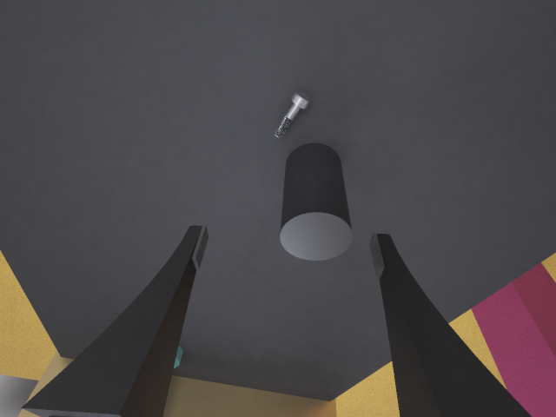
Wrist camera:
* **the bolt at (287, 119) vs the cylinder at (314, 204) nearer camera:** cylinder
* **the point at (110, 153) camera range (centimetres):** 23
* **estimated depth of the point at (519, 56) (centimetres):** 17
* **Distance (the cylinder at (314, 204), the point at (416, 241)) (centimetres):** 16
* **viewer distance to the point at (404, 220) (centimetres):** 25
* **the point at (416, 241) observed depth (centimetres):** 27
